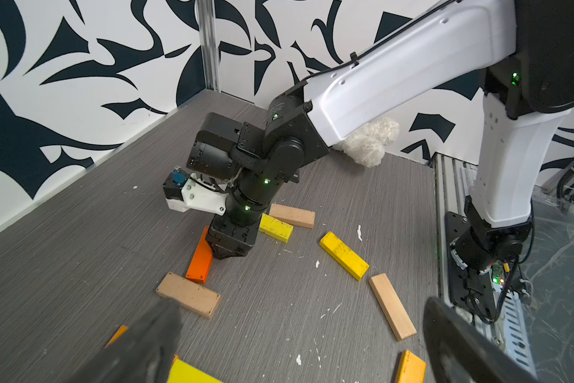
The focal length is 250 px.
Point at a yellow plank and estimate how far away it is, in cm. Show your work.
Position in the image: (412, 368)
Edge pixels: (396, 377), (423, 382)
Apparent span = √((423 - 396)² + (382 - 377)²) = 27 px
Real span ≈ 3.7 cm
Distance = focal length × real span / apparent span = 250 × 3.7 / 27 = 34.3 cm
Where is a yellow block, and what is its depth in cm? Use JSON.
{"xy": [339, 251], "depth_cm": 45.6}
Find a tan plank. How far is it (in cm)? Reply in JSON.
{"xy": [399, 321], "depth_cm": 38.5}
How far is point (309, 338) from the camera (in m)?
0.366
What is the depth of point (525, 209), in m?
0.358
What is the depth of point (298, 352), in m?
0.351
